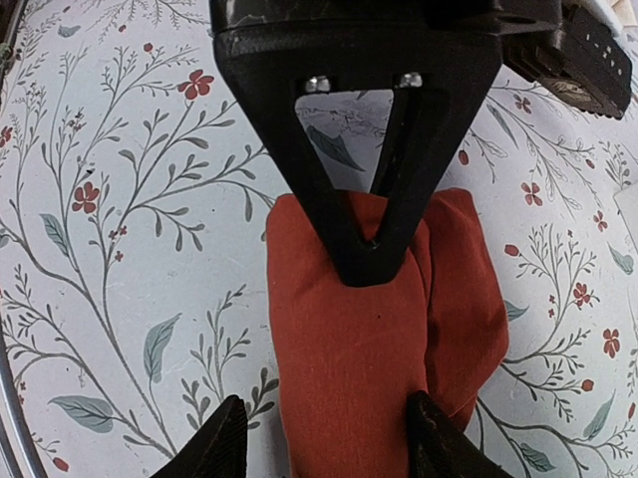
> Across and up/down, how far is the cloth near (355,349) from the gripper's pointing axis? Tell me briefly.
You'd move 0.8 cm right and 2.1 cm up.
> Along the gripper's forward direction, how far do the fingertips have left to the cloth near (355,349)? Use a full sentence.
Along the tool axis, the cloth near (355,349) sits beyond the tool tip by 0.6 cm.
